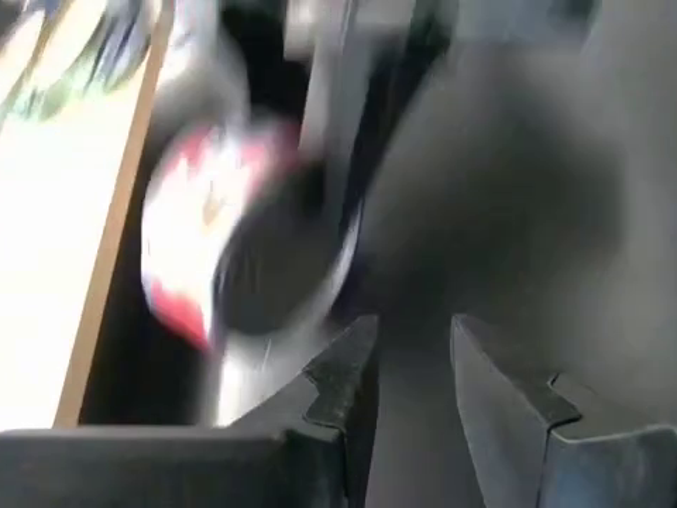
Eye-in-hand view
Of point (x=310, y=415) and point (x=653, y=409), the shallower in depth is point (x=310, y=415).
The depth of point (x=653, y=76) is 6.6 inches.
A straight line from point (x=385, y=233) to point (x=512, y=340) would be 3.0 inches long.
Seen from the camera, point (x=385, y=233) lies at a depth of 8.4 inches.
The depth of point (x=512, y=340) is 6.4 inches.
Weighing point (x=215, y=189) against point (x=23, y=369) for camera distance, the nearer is point (x=215, y=189).
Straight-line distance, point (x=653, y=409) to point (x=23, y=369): 11.6 inches.
